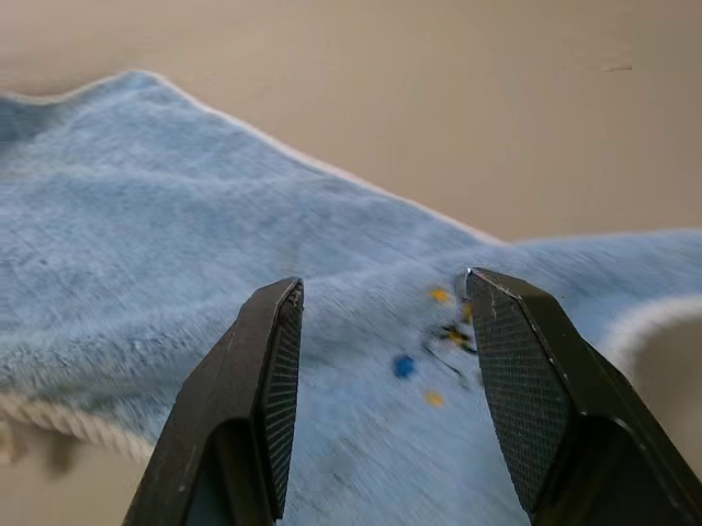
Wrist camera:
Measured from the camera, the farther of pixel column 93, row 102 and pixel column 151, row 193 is pixel column 93, row 102.
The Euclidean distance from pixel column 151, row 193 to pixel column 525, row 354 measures 243 mm.
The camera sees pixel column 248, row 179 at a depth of 261 mm.
